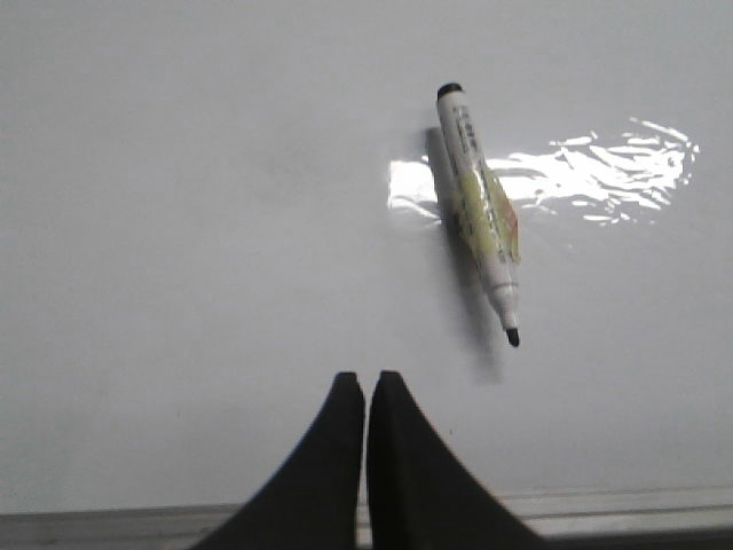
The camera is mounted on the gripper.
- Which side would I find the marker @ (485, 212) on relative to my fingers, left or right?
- right
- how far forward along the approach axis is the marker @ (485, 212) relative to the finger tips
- about 5.7 in
